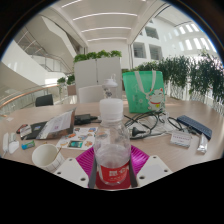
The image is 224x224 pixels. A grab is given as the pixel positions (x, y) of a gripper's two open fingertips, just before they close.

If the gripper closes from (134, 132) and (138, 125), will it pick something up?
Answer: No

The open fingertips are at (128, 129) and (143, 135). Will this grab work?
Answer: No

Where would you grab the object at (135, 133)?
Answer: [[132, 137], [138, 128]]

